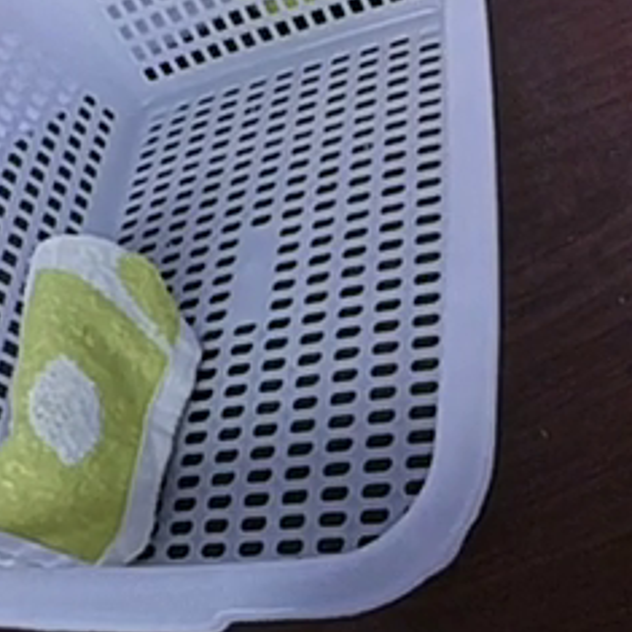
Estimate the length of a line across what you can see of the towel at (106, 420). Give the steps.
Actual span ≈ 6.5 cm
Endpoints: (11, 389), (170, 442)
Span in the image = √((170 − 11)² + (442 − 389)²) = 168 px
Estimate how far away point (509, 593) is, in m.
0.273
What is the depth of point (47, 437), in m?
0.316
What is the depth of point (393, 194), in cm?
37.9
